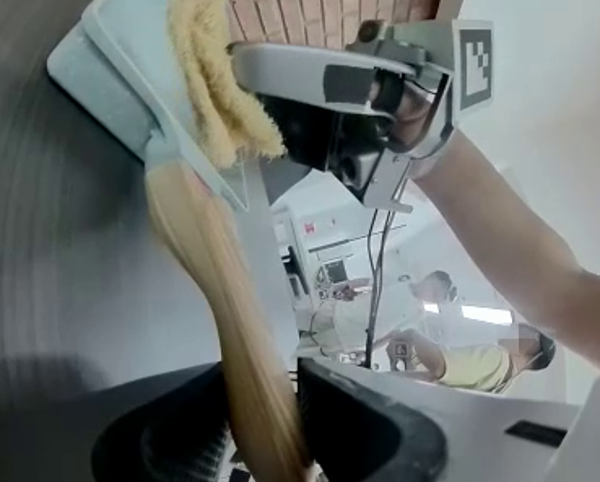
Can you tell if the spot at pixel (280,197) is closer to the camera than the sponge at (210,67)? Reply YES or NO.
NO.

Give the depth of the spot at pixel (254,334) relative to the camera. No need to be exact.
83 mm.

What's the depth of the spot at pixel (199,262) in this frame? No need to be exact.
88 mm.

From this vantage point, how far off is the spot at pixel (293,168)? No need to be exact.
1063 mm.

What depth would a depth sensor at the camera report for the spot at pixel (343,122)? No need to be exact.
179 mm.

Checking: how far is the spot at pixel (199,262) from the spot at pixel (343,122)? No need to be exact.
153 mm.

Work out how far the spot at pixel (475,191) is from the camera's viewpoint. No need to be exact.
214 mm.

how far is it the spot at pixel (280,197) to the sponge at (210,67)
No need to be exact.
1180 mm.

